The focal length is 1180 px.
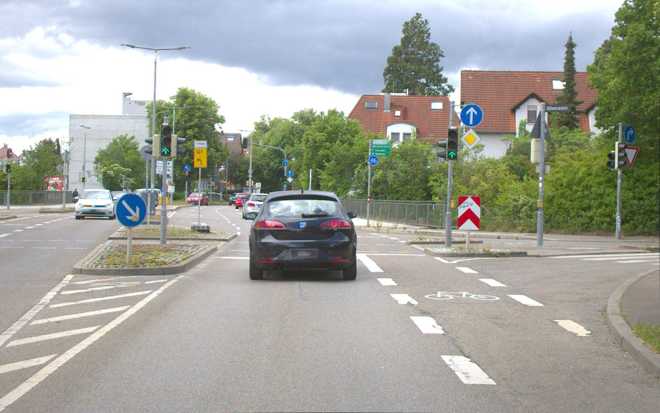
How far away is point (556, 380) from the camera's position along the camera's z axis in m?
9.28

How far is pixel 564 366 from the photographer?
10.1 metres

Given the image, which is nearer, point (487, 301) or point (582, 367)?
point (582, 367)

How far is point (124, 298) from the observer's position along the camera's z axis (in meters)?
15.7

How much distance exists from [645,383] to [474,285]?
8.99 metres

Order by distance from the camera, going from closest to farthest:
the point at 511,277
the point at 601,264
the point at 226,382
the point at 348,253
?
the point at 226,382 → the point at 348,253 → the point at 511,277 → the point at 601,264

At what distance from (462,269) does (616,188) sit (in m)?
19.8

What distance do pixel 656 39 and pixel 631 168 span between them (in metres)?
4.21

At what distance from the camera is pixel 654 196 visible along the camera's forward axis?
128 feet

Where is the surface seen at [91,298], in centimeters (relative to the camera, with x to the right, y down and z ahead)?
(-313, 127, 1563)

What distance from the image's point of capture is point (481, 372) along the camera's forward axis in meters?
9.58

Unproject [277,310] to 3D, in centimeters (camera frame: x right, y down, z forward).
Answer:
(-61, 131, 1434)

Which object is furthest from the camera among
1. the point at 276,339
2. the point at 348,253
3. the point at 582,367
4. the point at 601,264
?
the point at 601,264

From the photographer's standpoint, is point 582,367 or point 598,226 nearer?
point 582,367

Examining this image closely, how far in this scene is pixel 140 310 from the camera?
1416cm

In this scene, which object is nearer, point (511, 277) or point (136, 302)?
point (136, 302)

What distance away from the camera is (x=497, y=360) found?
1025 centimetres

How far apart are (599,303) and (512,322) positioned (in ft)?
9.78

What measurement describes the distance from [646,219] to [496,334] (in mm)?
28776

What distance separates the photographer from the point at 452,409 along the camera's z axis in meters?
8.05

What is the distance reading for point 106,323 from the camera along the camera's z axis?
42.2 ft

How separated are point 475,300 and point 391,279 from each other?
361 cm

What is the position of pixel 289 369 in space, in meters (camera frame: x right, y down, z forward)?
(-0.31, 1.34, 9.53)
